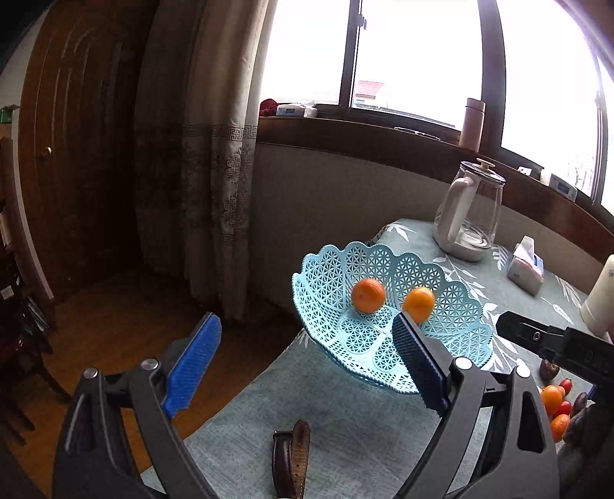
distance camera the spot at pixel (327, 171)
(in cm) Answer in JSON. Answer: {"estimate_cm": 76.2}
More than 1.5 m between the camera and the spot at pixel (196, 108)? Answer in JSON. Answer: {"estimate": false}
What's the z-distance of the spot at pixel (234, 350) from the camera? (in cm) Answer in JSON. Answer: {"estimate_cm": 98.4}
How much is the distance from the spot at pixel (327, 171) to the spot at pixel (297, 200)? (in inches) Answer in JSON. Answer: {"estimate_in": 6.7}
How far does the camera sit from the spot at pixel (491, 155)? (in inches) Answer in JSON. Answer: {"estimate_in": 22.0}
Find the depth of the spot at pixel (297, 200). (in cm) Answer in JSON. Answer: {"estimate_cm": 86.7}
